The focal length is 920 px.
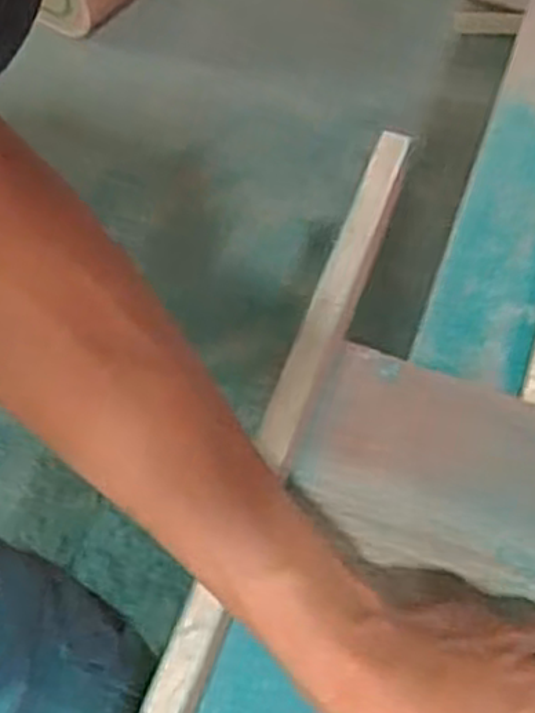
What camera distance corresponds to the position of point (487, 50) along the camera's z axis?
170.0 centimetres

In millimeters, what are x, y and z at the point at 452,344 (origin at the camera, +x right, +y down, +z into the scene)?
(116, -8, 566)

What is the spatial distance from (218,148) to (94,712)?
1.201 meters

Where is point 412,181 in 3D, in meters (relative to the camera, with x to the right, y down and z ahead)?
(0.239, -0.288, 1.481)

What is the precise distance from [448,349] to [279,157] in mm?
1155

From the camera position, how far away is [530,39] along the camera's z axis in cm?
68.1

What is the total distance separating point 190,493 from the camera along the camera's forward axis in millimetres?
352

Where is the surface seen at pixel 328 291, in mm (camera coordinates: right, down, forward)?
(35, -37, 517)

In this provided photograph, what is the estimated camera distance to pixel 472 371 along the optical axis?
0.553 meters

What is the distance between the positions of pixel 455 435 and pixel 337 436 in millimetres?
69

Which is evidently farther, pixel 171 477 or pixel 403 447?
pixel 403 447

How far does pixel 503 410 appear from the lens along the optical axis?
1.754 feet

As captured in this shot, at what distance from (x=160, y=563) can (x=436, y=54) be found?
1.080 meters

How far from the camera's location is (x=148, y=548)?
1336 mm

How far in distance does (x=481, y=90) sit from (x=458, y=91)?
45mm

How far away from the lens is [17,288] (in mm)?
338

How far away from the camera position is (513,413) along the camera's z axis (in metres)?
0.533

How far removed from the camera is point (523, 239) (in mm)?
598

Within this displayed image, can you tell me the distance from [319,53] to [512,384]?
1414 mm
